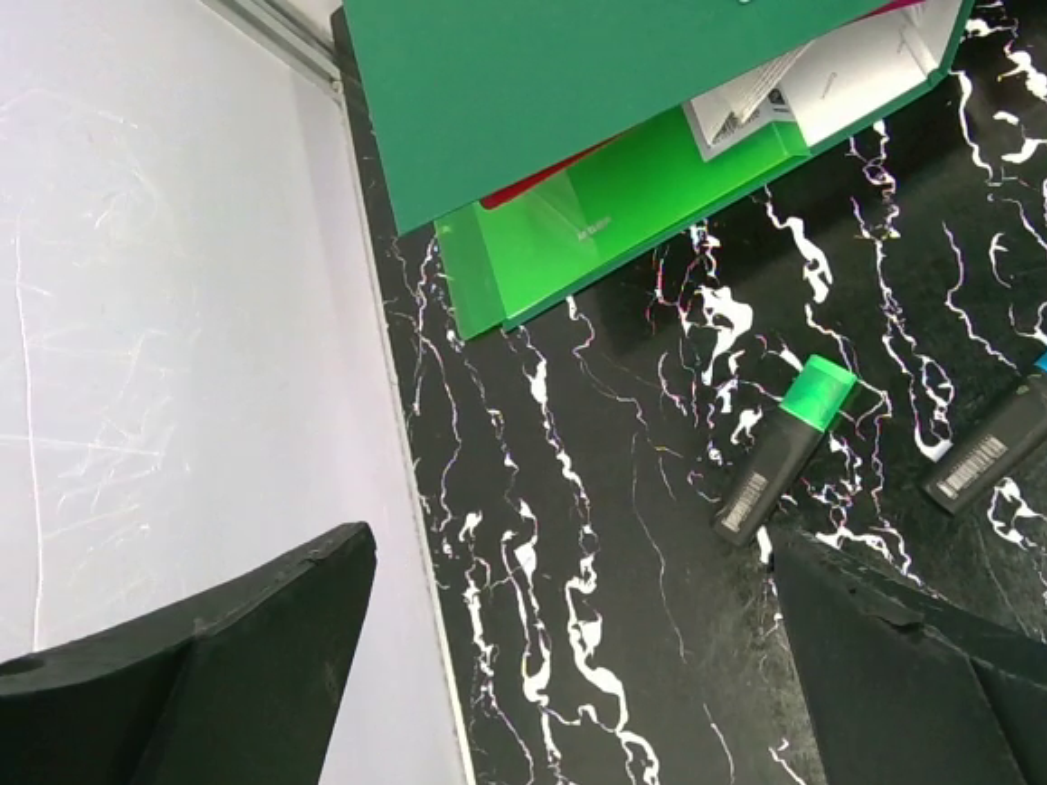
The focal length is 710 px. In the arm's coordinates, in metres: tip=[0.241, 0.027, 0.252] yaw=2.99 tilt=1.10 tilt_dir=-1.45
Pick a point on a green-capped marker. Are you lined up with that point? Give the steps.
Green-capped marker: pixel (798, 424)
Spot straight below the gripper: (800, 548)
Offset right in the picture: about 0.005 m
Offset up in the picture: about 0.061 m
Picture right, in the arm's axes = (cos(yaw), sin(yaw)) = (cos(2.99), sin(2.99)) = (-0.989, 0.151)
Picture up, in the arm's axes = (-sin(yaw), cos(yaw)) = (-0.151, -0.989)
Move = offset right * picture right + offset up * picture up = 0.005 * (-0.989, 0.151) + 0.061 * (-0.151, -0.989) = (-0.014, -0.060) m
Target = tip + move = (0.241, 0.027) + (-0.014, -0.060) = (0.227, -0.033) m
Length of the move = sqrt((-0.014)^2 + (-0.060)^2) = 0.062 m
Lined up (within 0.02 m)? 0.062 >= 0.02, so no
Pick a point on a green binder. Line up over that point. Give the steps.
Green binder: pixel (483, 91)
Spot straight below the gripper: (800, 548)
Offset right in the picture: about -0.134 m
Offset up in the picture: about 0.239 m
Picture right, in the arm's axes = (cos(yaw), sin(yaw)) = (cos(2.99), sin(2.99)) = (-0.989, 0.151)
Picture up, in the arm's axes = (-sin(yaw), cos(yaw)) = (-0.151, -0.989)
Move = offset right * picture right + offset up * picture up = -0.134 * (-0.989, 0.151) + 0.239 * (-0.151, -0.989) = (0.096, -0.257) m
Target = tip + move = (0.241, 0.027) + (0.096, -0.257) = (0.337, -0.230) m
Length of the move = sqrt(0.096^2 + (-0.257)^2) = 0.274 m
Already lined up (within 0.02 m)? 0.274 >= 0.02, so no
